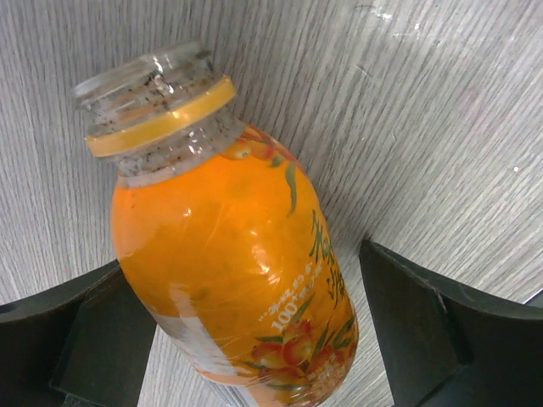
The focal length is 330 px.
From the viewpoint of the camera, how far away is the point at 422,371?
9.1 centimetres

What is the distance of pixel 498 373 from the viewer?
0.063 metres

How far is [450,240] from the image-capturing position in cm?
14.5

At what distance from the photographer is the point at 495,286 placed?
6.30 inches

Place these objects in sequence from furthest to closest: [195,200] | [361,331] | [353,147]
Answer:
[361,331] → [353,147] → [195,200]

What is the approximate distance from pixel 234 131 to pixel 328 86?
4.2cm

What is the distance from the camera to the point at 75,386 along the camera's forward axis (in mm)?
77

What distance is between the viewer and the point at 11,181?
142mm

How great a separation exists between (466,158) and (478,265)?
0.061 metres

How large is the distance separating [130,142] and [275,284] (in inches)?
1.92

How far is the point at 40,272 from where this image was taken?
18.0 cm

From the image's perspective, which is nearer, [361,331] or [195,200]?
[195,200]

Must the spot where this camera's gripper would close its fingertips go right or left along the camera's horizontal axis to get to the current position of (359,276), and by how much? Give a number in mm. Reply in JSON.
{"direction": "right", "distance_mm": 46}

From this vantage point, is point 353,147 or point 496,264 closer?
point 353,147

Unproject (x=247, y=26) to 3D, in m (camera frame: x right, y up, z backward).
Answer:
(-0.008, 0.054, -0.100)

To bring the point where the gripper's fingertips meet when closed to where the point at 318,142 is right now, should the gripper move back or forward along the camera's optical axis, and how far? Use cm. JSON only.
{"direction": "back", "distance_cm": 2.8}

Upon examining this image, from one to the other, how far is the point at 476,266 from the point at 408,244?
0.036 m

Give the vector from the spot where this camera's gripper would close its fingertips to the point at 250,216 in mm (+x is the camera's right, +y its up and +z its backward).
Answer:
(-2, 16, 69)

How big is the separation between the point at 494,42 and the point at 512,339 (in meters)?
0.086

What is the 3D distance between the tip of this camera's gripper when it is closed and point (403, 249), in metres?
0.063

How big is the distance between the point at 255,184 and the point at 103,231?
0.108 metres

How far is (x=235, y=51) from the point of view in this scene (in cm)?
10.5

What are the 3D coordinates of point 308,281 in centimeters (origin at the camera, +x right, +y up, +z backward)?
(1.0, -2.1, -9.2)

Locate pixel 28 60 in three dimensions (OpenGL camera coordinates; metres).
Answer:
(-0.082, 0.049, -0.111)

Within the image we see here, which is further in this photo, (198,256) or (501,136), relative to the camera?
(501,136)

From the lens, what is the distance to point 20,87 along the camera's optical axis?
11.7 centimetres

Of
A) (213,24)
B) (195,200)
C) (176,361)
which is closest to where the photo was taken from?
(195,200)
